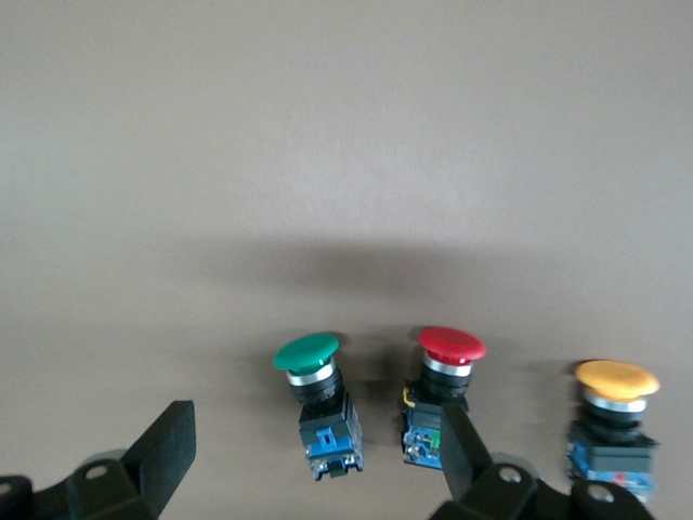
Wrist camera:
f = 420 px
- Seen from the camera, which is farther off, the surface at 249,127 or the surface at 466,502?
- the surface at 249,127
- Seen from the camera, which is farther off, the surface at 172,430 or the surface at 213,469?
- the surface at 213,469
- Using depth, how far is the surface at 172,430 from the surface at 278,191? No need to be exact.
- 0.16 metres
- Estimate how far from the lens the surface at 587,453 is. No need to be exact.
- 0.24 metres
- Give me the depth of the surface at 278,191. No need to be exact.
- 0.26 metres
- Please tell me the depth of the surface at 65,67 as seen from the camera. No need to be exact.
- 0.26 metres
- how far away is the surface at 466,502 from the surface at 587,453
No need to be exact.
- 0.20 metres
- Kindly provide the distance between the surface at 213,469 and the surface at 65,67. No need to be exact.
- 0.28 metres
